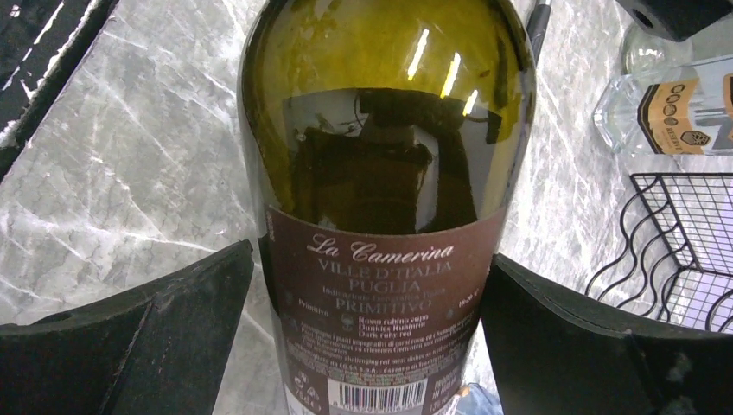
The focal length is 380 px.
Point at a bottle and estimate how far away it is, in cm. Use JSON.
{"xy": [385, 90], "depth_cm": 7.0}
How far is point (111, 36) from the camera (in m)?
0.169
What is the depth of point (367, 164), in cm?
7.3
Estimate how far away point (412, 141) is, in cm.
7.2
